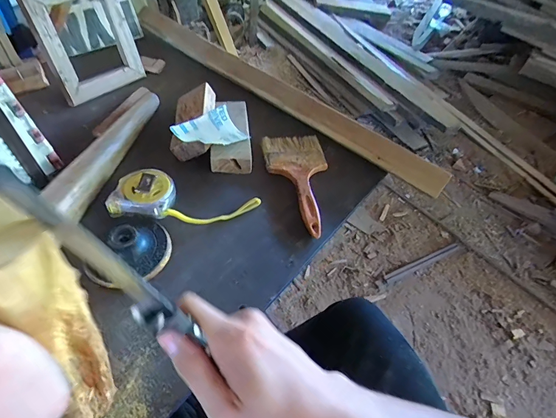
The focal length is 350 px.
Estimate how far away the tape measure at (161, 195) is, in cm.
43.8
